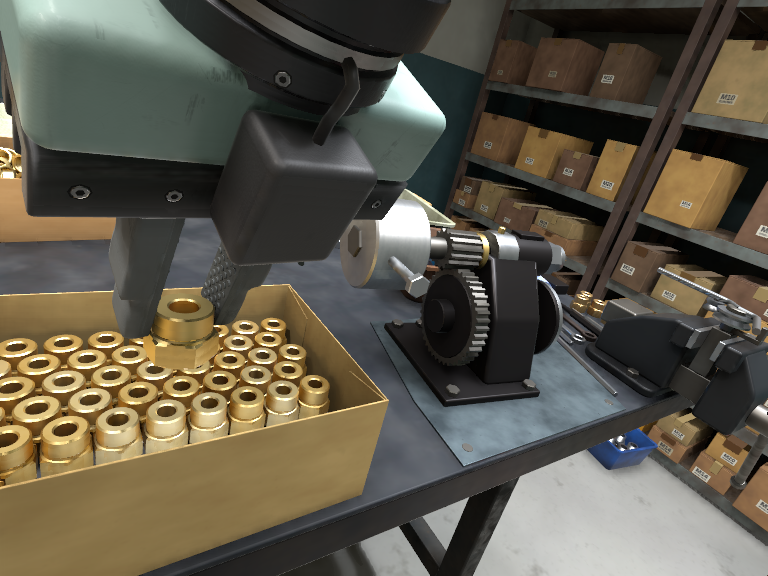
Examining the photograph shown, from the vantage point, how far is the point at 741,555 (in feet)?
4.294

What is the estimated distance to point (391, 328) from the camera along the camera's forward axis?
0.427 m

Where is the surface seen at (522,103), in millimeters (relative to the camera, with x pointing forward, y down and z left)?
(2568, -1062, -797)

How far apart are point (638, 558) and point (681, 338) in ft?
3.726

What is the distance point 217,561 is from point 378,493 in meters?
0.091

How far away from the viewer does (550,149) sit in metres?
1.941

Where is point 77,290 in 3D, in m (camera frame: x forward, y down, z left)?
(0.377, 0.002, 0.259)

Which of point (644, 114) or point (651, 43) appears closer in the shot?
point (644, 114)

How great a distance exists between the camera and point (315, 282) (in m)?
0.504

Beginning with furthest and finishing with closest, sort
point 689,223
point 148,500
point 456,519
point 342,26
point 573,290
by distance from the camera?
point 573,290 > point 689,223 > point 456,519 > point 148,500 > point 342,26

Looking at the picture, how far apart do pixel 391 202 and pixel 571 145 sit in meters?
2.052

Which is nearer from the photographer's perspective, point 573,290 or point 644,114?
point 644,114

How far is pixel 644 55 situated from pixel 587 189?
51.8cm

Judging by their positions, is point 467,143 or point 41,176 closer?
point 41,176

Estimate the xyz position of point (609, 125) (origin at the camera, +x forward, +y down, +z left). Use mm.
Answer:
(2154, -785, -1089)

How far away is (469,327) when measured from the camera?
0.345m

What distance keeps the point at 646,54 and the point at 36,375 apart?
2089 millimetres

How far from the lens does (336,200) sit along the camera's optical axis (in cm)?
11.5

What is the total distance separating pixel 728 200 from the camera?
155.1cm

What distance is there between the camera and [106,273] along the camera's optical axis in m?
0.414

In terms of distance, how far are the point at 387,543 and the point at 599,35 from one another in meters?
2.399

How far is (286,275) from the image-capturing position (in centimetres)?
50.3

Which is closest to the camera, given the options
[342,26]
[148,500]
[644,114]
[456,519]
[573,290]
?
[342,26]
